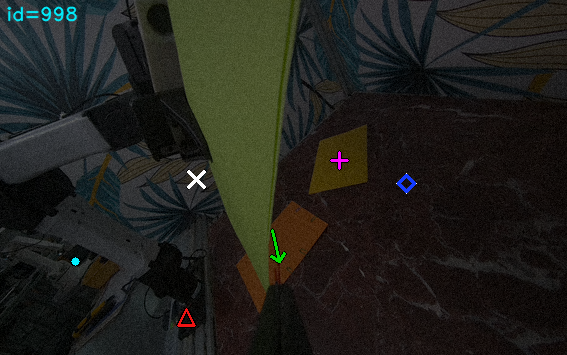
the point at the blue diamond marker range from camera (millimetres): 410
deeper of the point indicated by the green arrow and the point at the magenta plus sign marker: point at the magenta plus sign marker
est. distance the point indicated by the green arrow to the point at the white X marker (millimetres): 457
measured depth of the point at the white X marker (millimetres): 753
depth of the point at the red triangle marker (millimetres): 486
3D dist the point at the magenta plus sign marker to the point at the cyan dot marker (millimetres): 1451
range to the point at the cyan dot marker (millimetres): 1089
